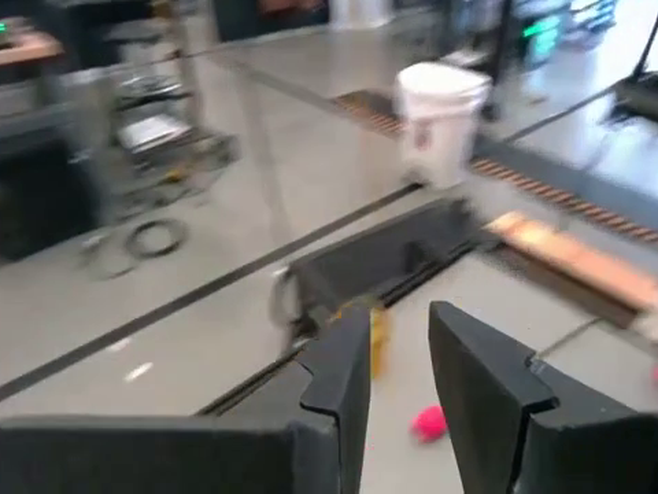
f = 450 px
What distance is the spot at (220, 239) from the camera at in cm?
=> 230 centimetres
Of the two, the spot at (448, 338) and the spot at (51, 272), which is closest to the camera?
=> the spot at (448, 338)
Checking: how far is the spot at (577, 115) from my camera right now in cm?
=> 346 centimetres
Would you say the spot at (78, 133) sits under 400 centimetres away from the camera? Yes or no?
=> yes
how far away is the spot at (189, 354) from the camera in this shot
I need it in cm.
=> 171 centimetres
